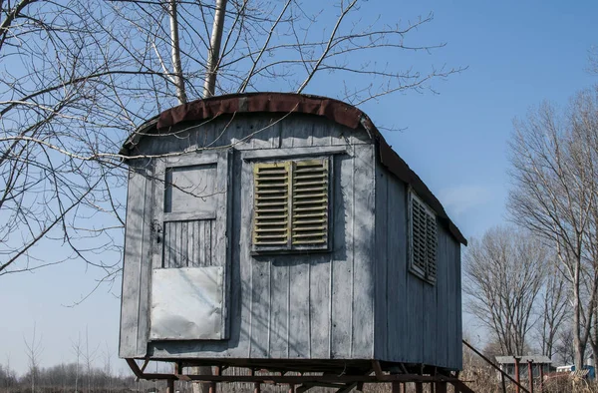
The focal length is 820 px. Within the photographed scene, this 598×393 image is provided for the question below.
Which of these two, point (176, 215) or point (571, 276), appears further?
point (571, 276)

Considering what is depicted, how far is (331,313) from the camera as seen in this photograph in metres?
8.34

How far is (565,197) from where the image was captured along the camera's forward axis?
34062 mm

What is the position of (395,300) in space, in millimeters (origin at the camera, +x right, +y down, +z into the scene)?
(1048, 1135, 8977)

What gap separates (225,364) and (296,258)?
90.1 inches

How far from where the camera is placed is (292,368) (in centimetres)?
1088

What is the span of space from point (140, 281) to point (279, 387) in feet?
57.5

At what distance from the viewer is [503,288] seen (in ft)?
171

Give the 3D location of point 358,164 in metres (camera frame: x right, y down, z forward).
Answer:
(0.61, -0.34, 8.53)

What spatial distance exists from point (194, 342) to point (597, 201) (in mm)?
27792

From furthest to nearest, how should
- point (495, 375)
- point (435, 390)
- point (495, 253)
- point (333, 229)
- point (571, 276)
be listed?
point (495, 253)
point (571, 276)
point (495, 375)
point (435, 390)
point (333, 229)

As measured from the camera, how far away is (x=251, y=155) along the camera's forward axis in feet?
29.2

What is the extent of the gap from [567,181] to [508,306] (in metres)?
20.7

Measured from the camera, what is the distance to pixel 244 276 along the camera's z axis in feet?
28.5

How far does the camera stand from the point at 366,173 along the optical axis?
8477 millimetres

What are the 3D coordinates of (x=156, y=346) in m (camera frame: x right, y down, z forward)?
(-1.53, 1.62, 8.90)

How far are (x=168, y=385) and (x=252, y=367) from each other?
1.50 metres

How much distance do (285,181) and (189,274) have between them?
4.69ft

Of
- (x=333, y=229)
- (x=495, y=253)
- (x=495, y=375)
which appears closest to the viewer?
(x=333, y=229)

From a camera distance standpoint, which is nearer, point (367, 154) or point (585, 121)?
point (367, 154)

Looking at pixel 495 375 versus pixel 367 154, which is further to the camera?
pixel 495 375

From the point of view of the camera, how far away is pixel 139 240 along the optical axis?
9164 mm

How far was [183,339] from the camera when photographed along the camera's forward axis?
8703 mm
